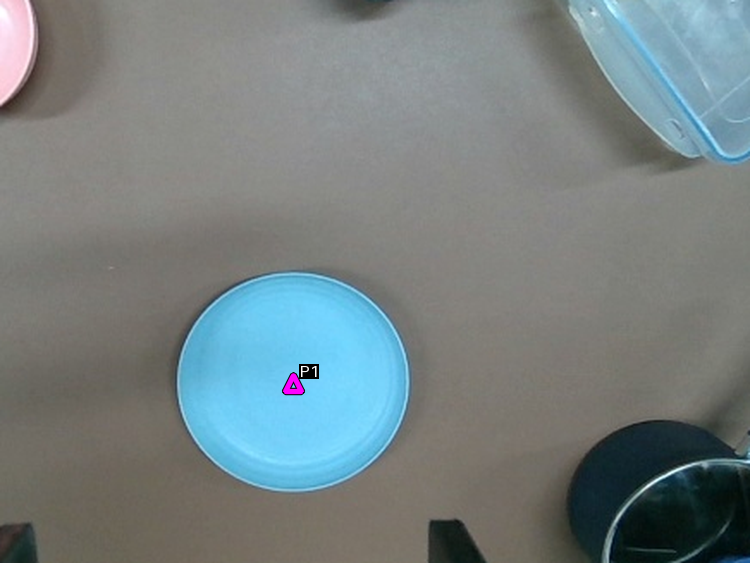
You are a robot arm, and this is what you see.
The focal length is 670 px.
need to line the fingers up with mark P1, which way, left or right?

I'm going with right.

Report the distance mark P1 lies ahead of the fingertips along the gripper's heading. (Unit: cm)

Still 42.4 cm.

